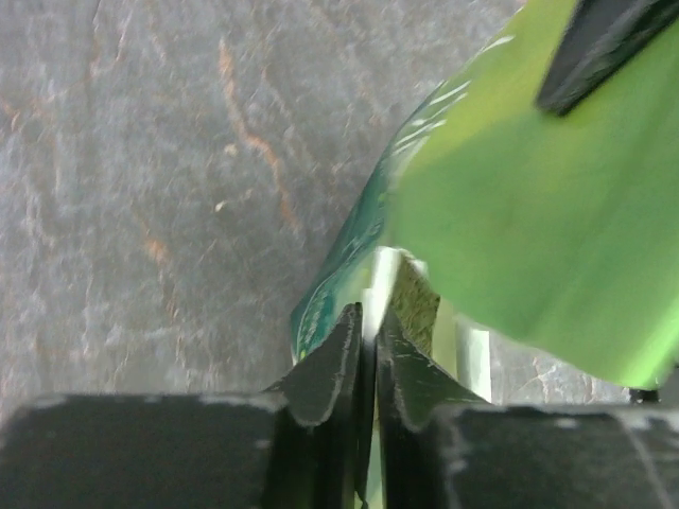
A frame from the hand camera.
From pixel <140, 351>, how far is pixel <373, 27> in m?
0.327m

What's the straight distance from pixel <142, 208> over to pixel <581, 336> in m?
0.343m

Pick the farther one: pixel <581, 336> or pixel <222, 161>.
pixel <222, 161>

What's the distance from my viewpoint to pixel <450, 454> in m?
0.031m

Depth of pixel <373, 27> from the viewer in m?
0.403m

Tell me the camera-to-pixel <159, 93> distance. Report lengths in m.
0.378m

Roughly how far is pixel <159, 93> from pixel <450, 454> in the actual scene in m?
0.405m

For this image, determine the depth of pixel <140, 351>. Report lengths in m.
0.333m

